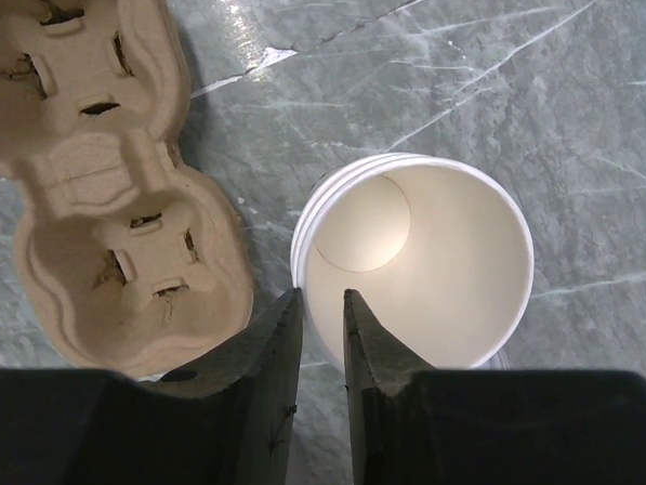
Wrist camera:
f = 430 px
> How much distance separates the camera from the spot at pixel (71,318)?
Around 21.9 centimeters.
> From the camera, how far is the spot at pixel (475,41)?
Around 27.1 centimeters.
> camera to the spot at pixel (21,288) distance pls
Around 27.9 centimeters.
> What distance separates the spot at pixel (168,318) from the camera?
Around 24.2 centimeters.
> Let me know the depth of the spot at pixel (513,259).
Around 16.5 centimeters.
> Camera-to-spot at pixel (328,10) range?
Around 25.7 centimeters.
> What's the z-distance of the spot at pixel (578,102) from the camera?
Around 28.8 centimeters.
